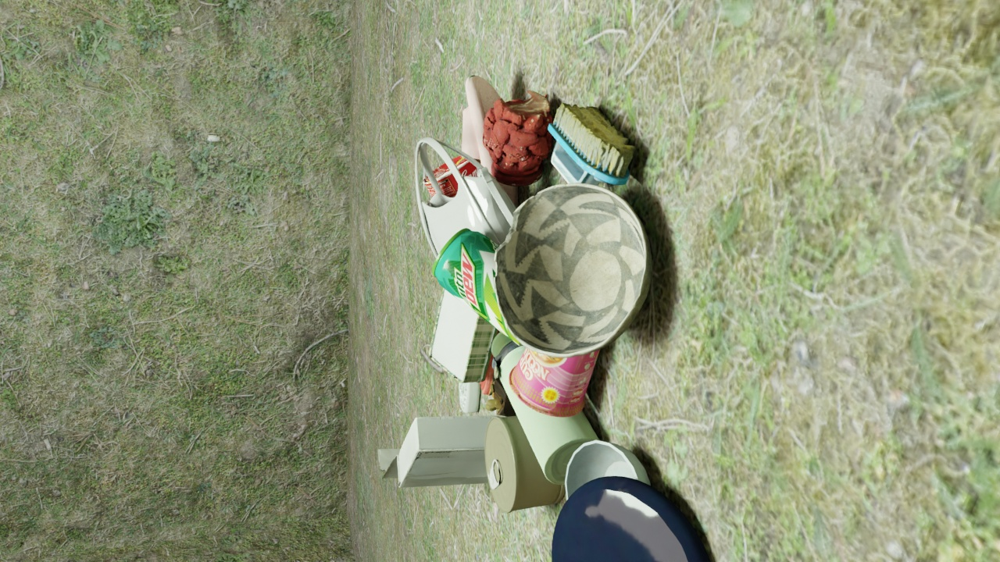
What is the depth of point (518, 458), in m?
0.944
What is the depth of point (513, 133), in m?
0.884
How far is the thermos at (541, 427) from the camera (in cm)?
90.9
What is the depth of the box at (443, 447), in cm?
123.0
